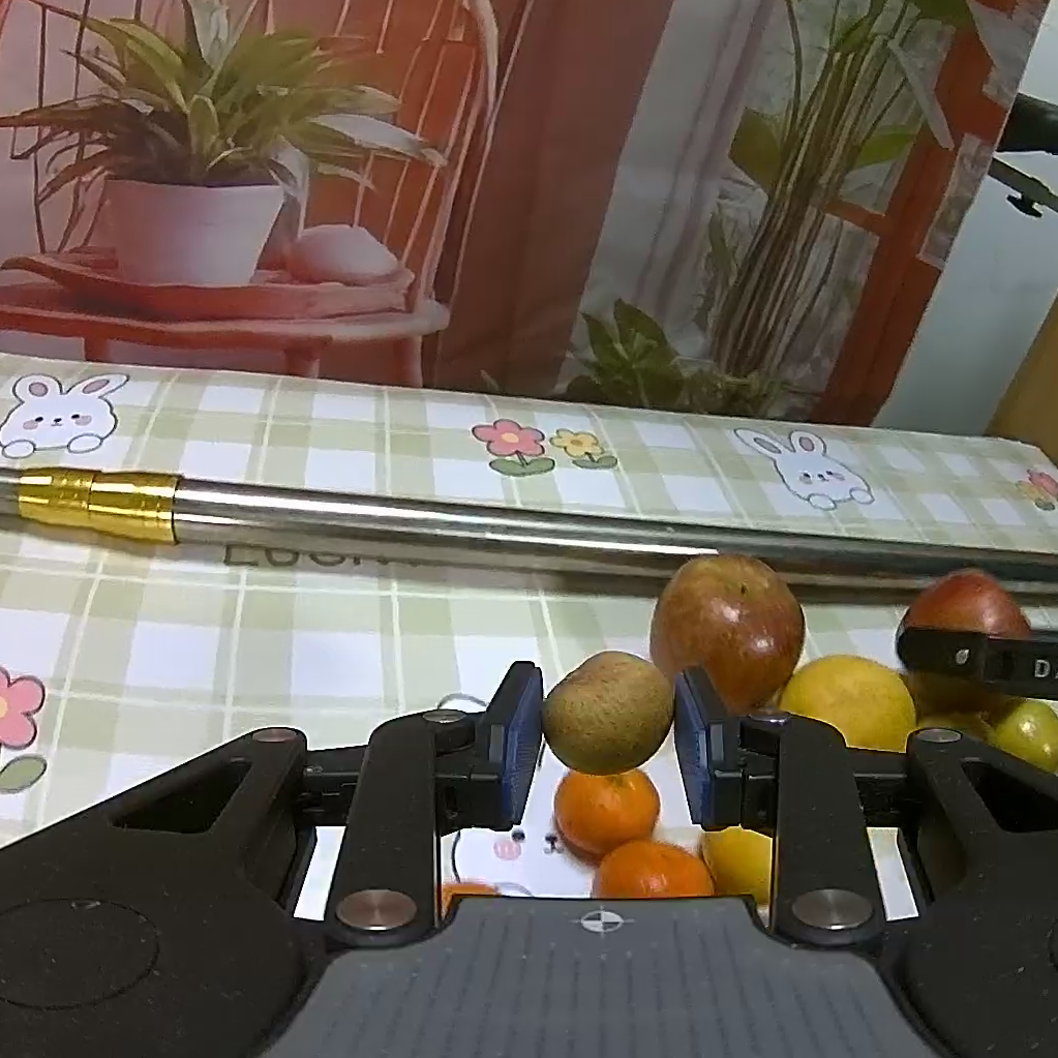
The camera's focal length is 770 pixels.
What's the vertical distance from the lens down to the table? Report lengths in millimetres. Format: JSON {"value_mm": 234}
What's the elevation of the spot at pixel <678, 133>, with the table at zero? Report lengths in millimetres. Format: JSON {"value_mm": 153}
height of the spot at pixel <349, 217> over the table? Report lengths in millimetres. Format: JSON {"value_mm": 44}
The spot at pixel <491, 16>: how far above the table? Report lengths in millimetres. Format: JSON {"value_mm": 213}
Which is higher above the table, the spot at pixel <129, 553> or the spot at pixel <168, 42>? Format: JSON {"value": "spot at pixel <168, 42>"}
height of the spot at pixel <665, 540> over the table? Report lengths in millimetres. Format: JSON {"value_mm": 24}
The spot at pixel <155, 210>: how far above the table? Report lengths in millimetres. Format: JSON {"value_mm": 45}
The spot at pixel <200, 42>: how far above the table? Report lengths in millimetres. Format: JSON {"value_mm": 174}
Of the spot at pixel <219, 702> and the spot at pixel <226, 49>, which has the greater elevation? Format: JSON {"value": "spot at pixel <226, 49>"}
